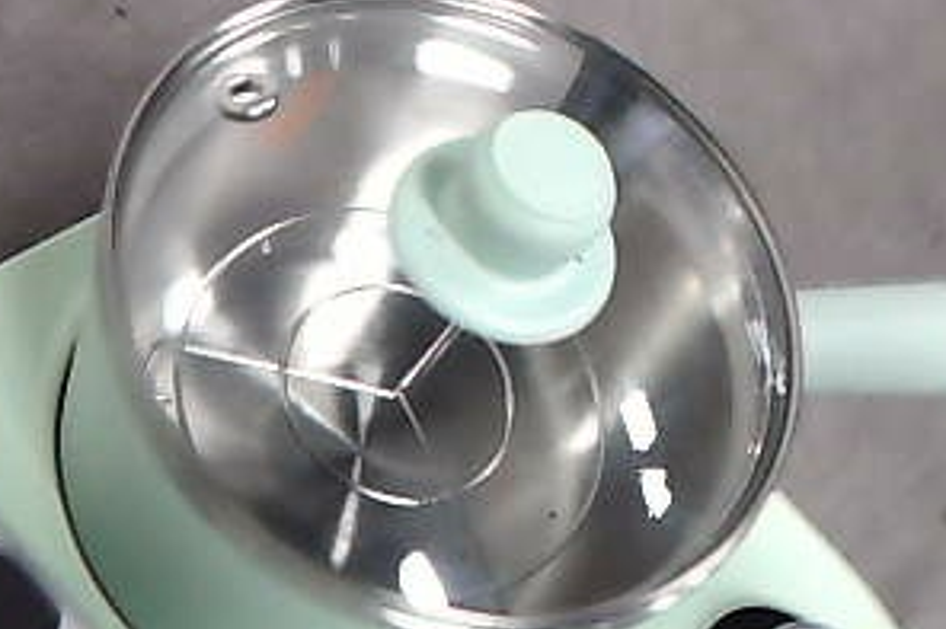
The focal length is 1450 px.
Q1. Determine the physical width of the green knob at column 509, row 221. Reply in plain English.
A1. Somewhere near 4.4 cm.

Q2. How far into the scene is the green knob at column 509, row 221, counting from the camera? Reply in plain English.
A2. It's 27.7 cm away.

